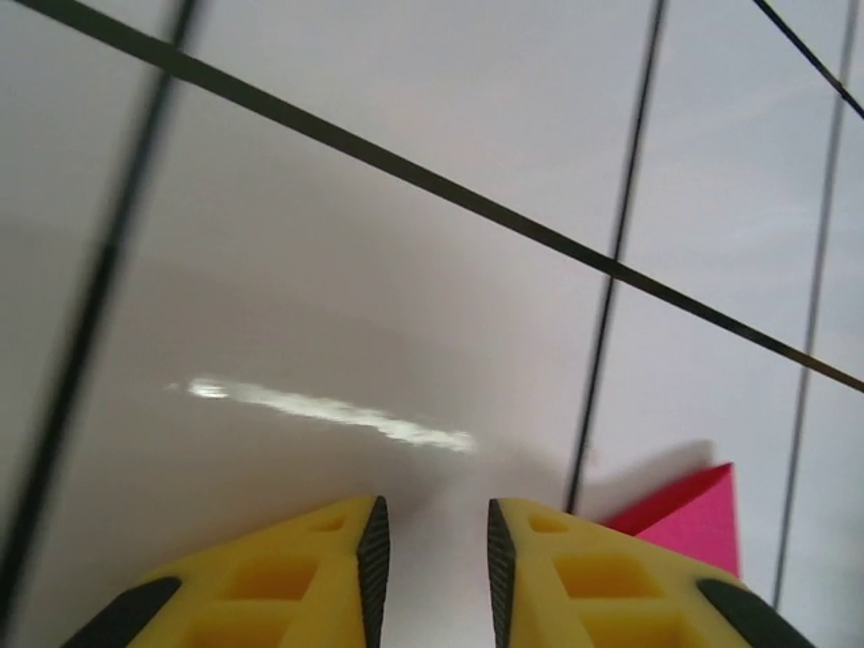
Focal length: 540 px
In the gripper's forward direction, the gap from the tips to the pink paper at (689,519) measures 29 mm.
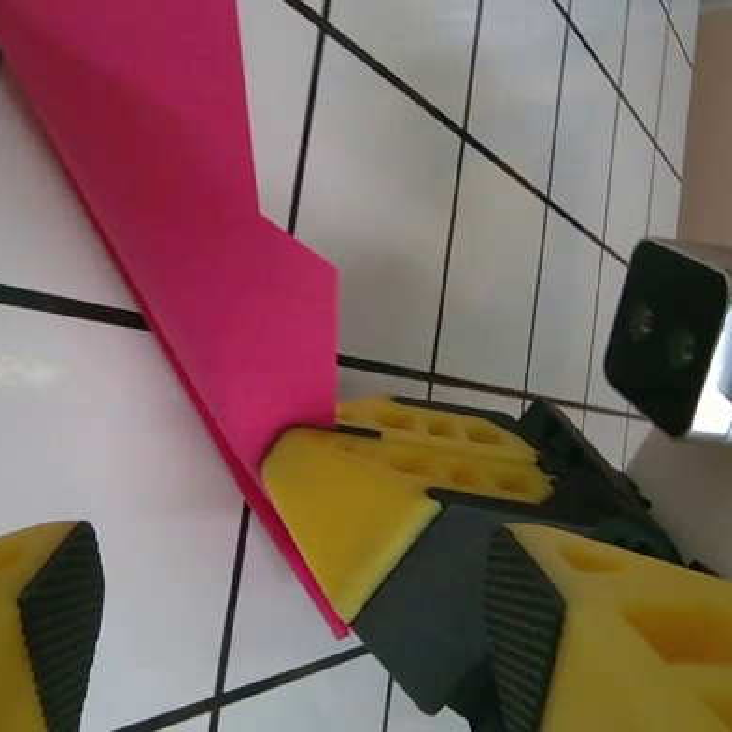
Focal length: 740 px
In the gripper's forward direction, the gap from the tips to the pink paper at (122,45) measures 106 mm.
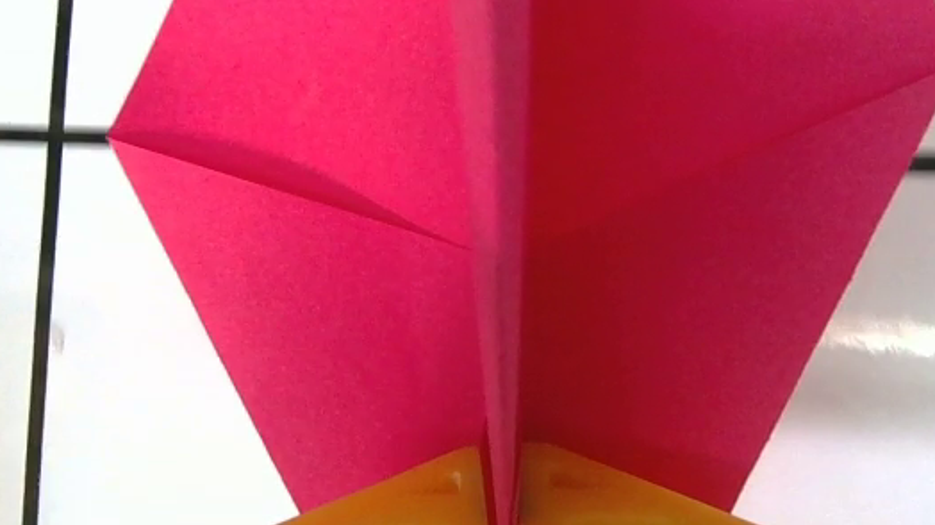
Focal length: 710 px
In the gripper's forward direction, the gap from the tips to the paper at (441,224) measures 8 mm.
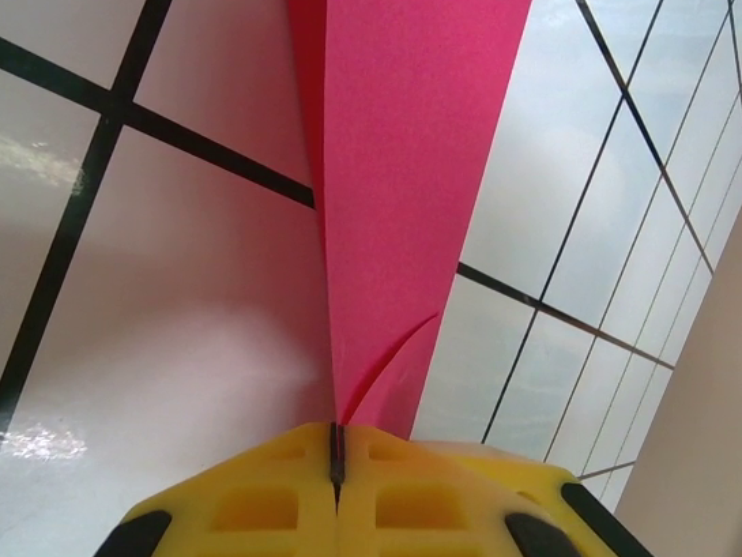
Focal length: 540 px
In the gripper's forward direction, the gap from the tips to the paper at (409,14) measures 67 mm.
